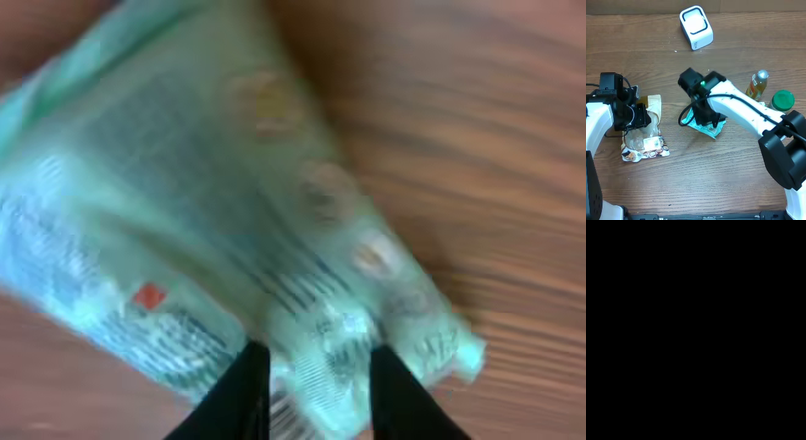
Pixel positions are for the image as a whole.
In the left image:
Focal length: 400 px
the green packet near (x=190, y=208) separation from fingertips: 4.9 centimeters
